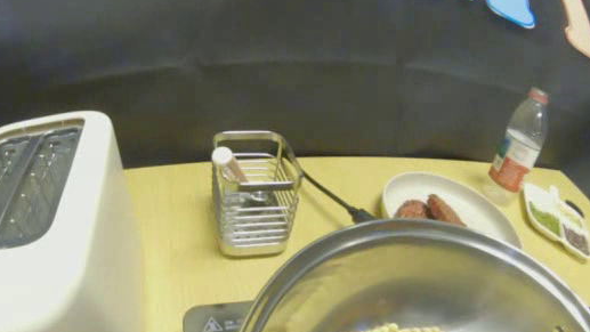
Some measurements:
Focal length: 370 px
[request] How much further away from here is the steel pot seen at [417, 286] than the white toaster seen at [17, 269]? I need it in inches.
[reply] By about 5.1 inches.
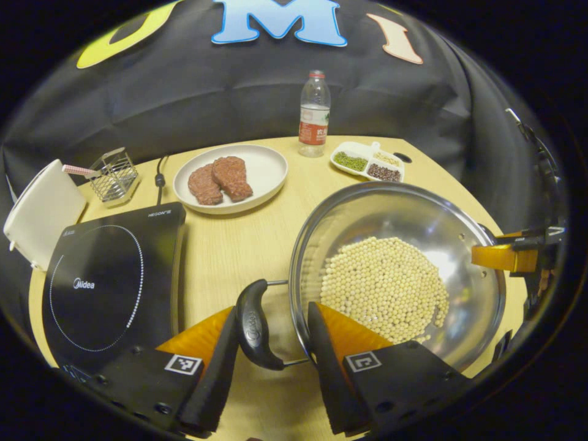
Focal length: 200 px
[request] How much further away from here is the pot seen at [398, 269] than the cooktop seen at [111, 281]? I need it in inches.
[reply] By about 3.3 inches.
